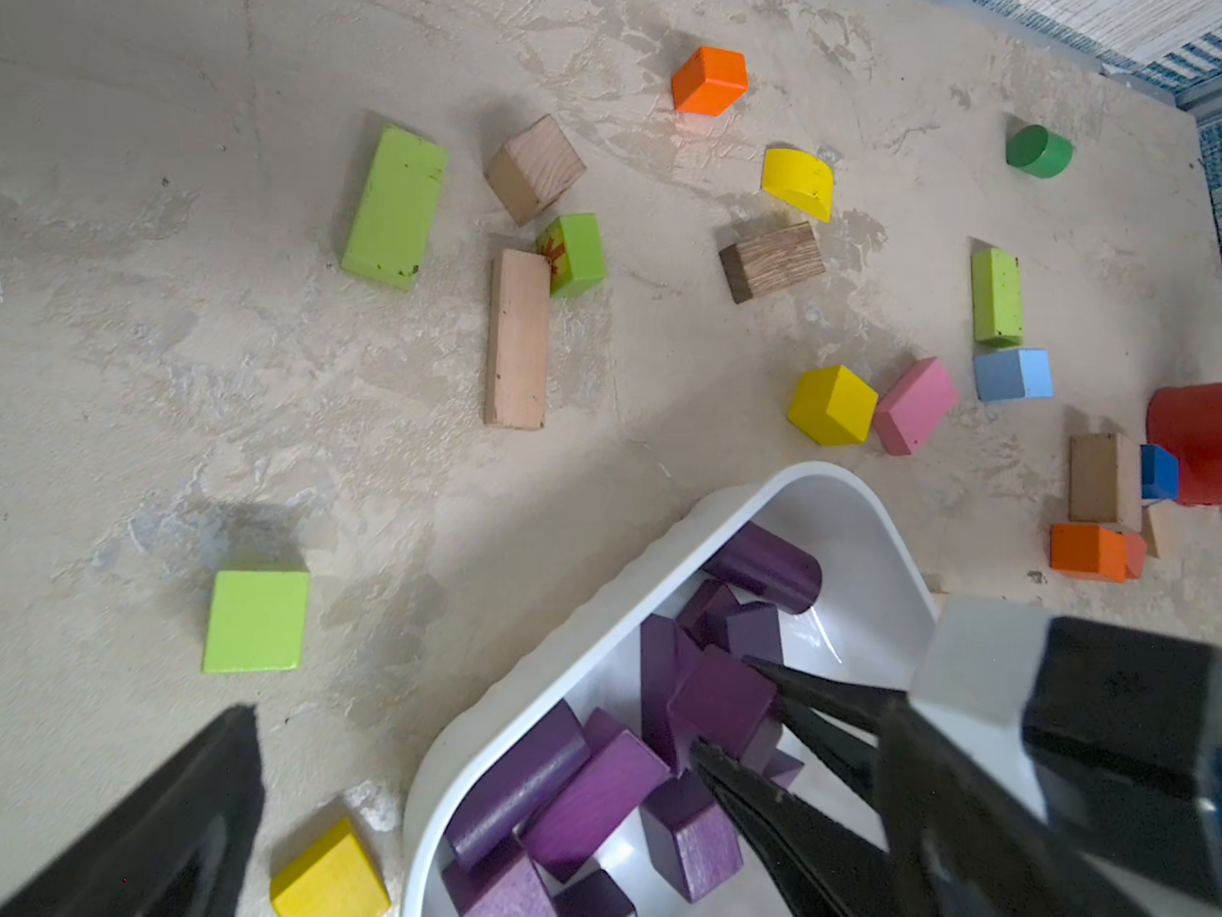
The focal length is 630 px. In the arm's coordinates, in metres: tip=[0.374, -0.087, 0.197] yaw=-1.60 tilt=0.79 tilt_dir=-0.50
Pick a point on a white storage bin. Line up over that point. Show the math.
White storage bin: pixel (863, 633)
Spot straight below the gripper: (389, 604)
Offset right in the picture ≈ 0.232 m
Offset up in the picture ≈ -0.022 m
Picture right, in the arm's axes = (cos(yaw), sin(yaw)) = (cos(-1.60), sin(-1.60)) = (-0.029, -1.000)
Picture up, in the arm's axes = (-sin(yaw), cos(yaw)) = (1.000, -0.029)
Move = offset right × picture right + offset up × picture up = 0.232 × (-0.029, -1.000) + (-0.022) × (1.000, -0.029) = (-0.029, -0.231) m
Target = tip + move = (0.374, -0.087) + (-0.029, -0.231) = (0.345, -0.318) m
Distance to move = √((-0.029)² + (-0.231)²) = 0.233 m
Already lined up (within 0.02 m)? 0.233 ≥ 0.02, so no
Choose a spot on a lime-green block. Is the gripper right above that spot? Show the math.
Lime-green block: pixel (386, 247)
Spot straight below the gripper: (389, 604)
Offset right in the picture ≈ -0.012 m
Offset up in the picture ≈ 0.132 m
Picture right, in the arm's axes = (cos(yaw), sin(yaw)) = (cos(-1.60), sin(-1.60)) = (-0.029, -1.000)
Picture up, in the arm's axes = (-sin(yaw), cos(yaw)) = (1.000, -0.029)
Move = offset right × picture right + offset up × picture up = -0.012 × (-0.029, -1.000) + 0.132 × (1.000, -0.029) = (0.132, 0.008) m
Target = tip + move = (0.374, -0.087) + (0.132, 0.008) = (0.506, -0.079) m
Distance to move = √(0.132² + 0.008²) = 0.132 m
Lined up (within 0.02 m)? 0.132 ≥ 0.02, so no
